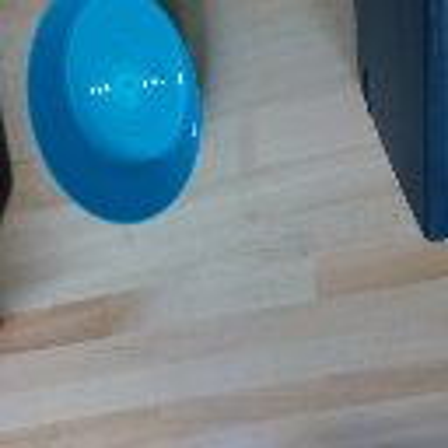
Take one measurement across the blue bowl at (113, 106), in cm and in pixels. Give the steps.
Actual span ≈ 12.4 cm
Edge pixels: (29, 112), (201, 112)
Span in pixels = 201 − 29 = 172 px
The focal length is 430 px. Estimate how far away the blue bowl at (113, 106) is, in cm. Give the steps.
Depth = focal length × actual span / span in pixels = 430 × 12.4 / 172 = 31.0 cm
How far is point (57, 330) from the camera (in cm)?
41.2
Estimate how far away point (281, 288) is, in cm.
39.6
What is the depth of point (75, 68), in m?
0.33
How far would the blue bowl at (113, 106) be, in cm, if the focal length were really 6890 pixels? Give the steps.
Depth = focal length × actual span / span in pixels = 6890 × 12.4 / 172 = 496.7 cm
